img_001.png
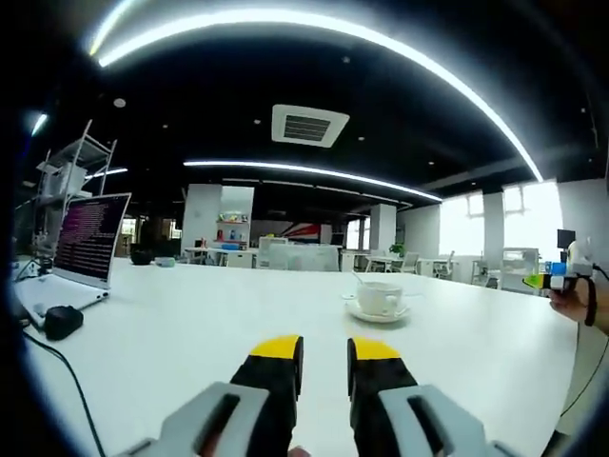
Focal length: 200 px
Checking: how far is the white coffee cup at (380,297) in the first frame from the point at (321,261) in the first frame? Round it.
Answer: 91 cm
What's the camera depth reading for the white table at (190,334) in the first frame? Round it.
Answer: 24 cm
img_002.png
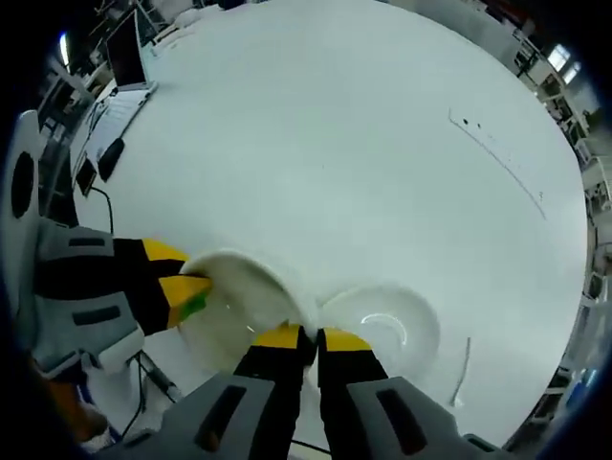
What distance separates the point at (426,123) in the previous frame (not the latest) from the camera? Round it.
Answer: 206 cm
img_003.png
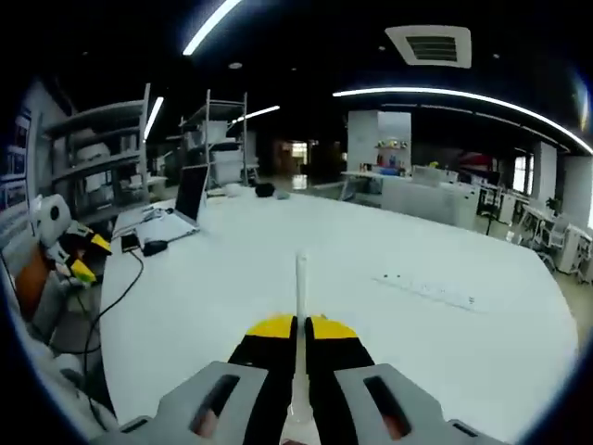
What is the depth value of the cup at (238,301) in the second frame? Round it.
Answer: 13 cm
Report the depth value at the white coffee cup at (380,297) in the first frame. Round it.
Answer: 36 cm
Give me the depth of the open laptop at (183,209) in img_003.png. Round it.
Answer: 77 cm
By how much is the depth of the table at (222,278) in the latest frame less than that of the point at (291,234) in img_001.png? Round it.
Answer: 469 cm
